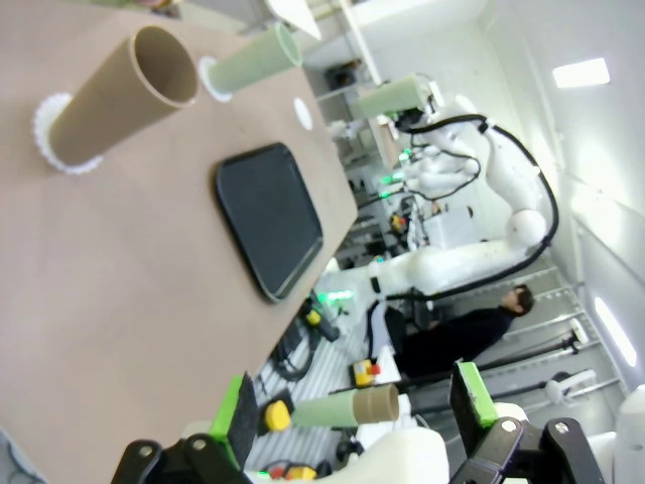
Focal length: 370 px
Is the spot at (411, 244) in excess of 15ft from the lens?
no
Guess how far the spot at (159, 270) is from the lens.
1.4ft
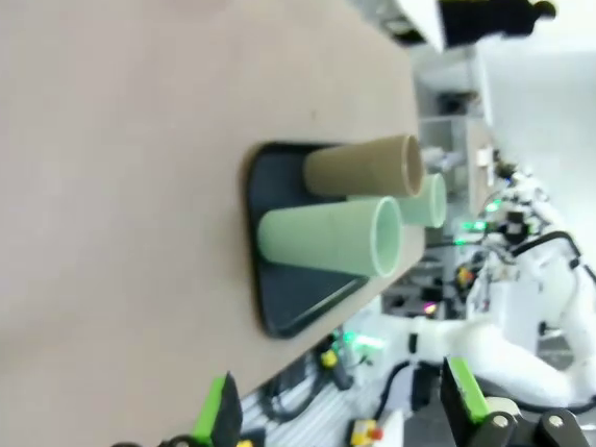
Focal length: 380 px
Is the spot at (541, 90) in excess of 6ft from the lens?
yes
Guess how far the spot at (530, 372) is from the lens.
2.5ft
